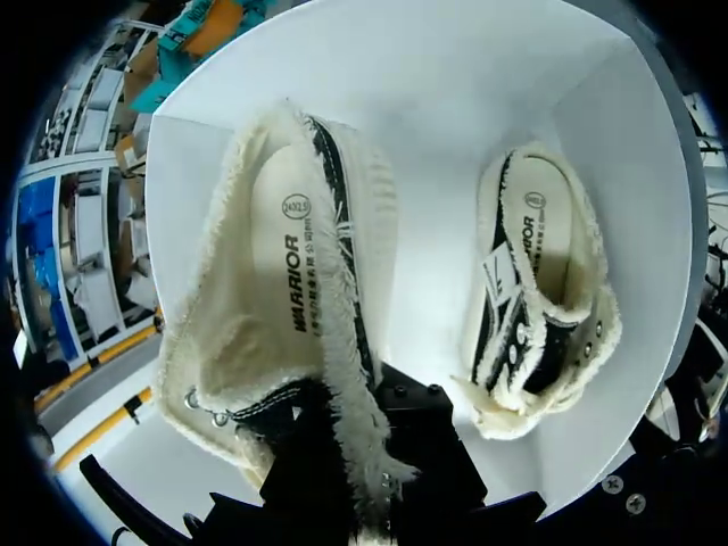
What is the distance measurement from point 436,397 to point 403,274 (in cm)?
13.6

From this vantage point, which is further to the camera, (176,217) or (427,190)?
(176,217)

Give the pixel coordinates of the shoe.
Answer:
(284, 307)

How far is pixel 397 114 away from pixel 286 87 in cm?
13.0

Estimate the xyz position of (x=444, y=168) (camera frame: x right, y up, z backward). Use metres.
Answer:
(0.060, 0.091, -0.175)

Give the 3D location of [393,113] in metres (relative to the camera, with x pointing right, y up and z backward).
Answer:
(0.019, 0.144, -0.171)

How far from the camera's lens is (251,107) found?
0.644ft

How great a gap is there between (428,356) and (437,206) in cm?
14.1

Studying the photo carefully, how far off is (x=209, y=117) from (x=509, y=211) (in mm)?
361

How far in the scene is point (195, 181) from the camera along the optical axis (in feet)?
0.79

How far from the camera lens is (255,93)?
0.622ft

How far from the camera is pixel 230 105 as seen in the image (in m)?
0.20

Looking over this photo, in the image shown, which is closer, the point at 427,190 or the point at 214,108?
the point at 427,190

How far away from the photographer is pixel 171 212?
0.27m

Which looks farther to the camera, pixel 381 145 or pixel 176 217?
pixel 176 217

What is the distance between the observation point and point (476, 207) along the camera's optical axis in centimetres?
17.7

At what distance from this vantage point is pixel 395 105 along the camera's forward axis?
0.552ft

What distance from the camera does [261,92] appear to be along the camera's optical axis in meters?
0.19
